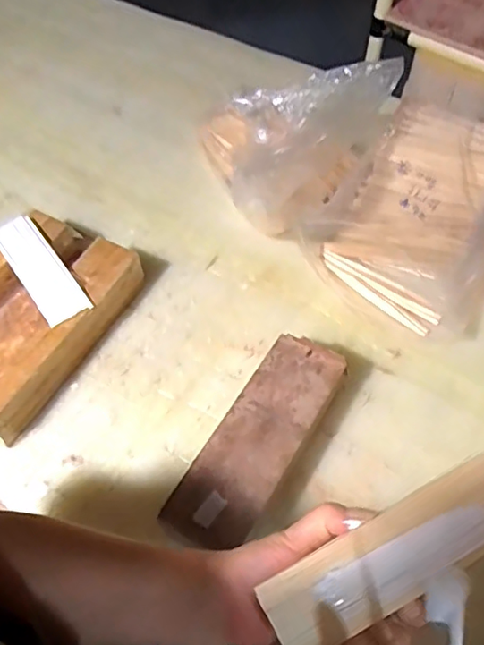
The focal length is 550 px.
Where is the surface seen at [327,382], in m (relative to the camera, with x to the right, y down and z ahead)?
(0.093, 0.066, 0.599)

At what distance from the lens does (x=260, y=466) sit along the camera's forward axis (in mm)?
540

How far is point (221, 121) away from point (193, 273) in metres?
0.253

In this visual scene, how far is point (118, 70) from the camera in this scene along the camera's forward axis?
3.440 ft

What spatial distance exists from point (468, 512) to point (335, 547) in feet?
0.287

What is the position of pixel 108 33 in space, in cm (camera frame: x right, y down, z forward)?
(-27.0, -57.8, 116.7)

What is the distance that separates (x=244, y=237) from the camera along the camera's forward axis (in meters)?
0.779

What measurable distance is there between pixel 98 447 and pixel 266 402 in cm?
19.7

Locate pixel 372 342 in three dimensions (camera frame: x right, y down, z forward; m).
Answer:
(0.163, 0.026, 0.698)

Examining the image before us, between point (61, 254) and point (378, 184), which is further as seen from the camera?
point (378, 184)

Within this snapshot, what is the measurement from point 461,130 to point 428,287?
0.714 ft

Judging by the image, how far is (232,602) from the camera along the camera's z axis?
0.336 m

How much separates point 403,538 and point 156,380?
38.8 centimetres

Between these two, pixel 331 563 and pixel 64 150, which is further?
pixel 64 150

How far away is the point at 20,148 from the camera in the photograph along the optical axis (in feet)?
2.992

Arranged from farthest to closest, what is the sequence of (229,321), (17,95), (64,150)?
(17,95), (64,150), (229,321)

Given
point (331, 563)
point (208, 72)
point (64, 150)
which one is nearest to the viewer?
point (331, 563)

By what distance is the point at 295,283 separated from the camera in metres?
0.740

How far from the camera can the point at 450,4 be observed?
3.434 ft

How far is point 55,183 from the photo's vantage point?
0.877 meters

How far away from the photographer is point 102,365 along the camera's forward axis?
67.1 centimetres

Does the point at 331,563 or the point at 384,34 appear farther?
the point at 384,34

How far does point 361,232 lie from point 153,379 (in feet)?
1.179
